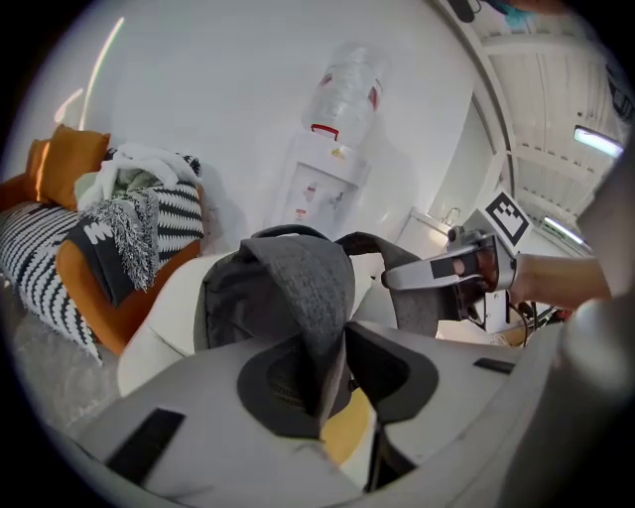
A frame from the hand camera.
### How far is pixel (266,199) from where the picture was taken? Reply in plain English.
From the lens, pixel (266,199) is about 716 mm away.

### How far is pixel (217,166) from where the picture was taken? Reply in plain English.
From the lens, pixel (217,166) is about 558 mm away.

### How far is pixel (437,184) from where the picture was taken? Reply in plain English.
From the lens, pixel (437,184) is about 1035 mm away.

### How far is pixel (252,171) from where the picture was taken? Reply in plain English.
From the lens, pixel (252,171) is about 625 mm away.

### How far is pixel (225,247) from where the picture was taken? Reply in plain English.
From the lens, pixel (225,247) is about 769 mm away.

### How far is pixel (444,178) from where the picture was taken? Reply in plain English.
From the lens, pixel (444,178) is about 1027 mm away.

